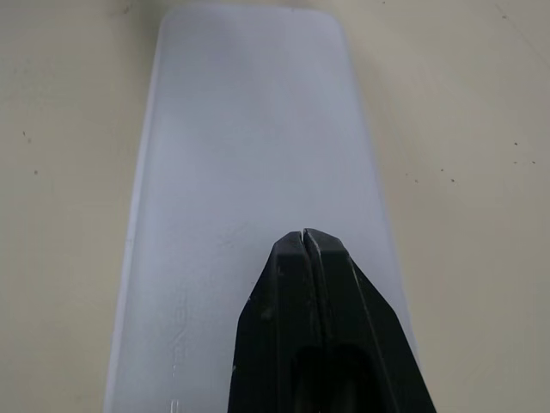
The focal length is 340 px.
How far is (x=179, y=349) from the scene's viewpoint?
0.286ft

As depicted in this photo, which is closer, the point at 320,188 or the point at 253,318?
the point at 253,318

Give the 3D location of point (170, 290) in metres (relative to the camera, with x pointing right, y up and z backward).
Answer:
(-0.028, -0.023, -0.093)

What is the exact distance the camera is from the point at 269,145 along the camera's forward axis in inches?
4.67

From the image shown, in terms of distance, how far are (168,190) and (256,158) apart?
3.1 cm

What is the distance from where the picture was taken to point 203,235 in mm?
101

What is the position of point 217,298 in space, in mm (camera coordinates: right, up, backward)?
(-15, -25, -94)

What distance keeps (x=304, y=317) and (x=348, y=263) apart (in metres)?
0.016

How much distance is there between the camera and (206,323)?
91 mm

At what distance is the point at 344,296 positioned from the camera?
6.4cm

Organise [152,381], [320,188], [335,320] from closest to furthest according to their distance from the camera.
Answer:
[335,320]
[152,381]
[320,188]

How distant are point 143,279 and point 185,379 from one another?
0.029 m

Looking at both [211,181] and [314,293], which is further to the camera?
[211,181]

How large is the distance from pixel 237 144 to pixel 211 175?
1.5 centimetres

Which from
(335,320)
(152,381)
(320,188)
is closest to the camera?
(335,320)

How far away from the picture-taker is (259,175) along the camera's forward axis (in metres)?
0.113

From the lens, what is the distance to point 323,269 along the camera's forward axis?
0.227 feet

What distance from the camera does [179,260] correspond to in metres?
0.097

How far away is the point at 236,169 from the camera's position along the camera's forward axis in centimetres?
11.3

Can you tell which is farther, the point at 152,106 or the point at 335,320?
the point at 152,106

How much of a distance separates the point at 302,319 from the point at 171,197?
2.42 inches

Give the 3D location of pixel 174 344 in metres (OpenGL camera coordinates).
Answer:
(-0.025, -0.036, -0.088)

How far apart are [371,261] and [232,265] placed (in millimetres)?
44
